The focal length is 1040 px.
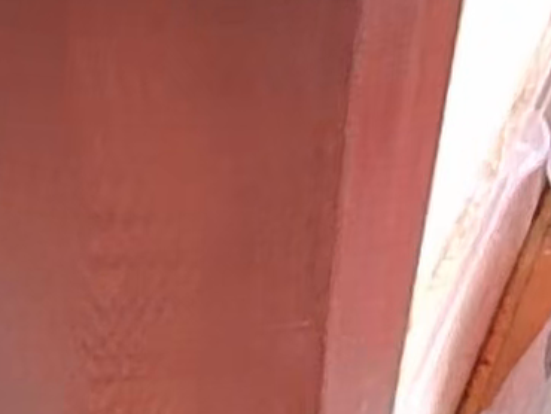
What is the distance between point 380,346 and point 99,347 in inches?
4.02

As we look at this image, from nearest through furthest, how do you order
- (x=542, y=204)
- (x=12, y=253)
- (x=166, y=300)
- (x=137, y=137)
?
(x=137, y=137) → (x=166, y=300) → (x=12, y=253) → (x=542, y=204)

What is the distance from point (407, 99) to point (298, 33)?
2.44 inches

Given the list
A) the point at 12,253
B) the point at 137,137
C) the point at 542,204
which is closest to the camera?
the point at 137,137

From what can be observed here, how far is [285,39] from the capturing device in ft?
0.873

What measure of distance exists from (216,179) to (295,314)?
0.156 feet

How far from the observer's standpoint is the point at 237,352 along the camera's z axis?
0.338 meters

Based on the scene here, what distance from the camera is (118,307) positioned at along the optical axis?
0.351 m

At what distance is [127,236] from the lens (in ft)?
1.106

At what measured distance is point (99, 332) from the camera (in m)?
0.363

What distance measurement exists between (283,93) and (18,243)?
0.149 metres

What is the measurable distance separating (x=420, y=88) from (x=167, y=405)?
14.7 cm

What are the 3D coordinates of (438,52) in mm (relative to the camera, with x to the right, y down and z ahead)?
(50, -47, 325)

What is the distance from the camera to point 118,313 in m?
0.352

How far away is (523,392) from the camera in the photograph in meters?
0.689

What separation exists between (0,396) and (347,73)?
0.794ft

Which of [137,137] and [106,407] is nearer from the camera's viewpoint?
[137,137]

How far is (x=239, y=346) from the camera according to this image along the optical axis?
0.336 m

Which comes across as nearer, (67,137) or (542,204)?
(67,137)

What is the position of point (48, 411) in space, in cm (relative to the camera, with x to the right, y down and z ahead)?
(-9.2, 8.3, 41.8)

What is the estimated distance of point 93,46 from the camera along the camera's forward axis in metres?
0.303

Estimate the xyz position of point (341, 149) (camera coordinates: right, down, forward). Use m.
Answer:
(0.017, -0.015, 0.270)
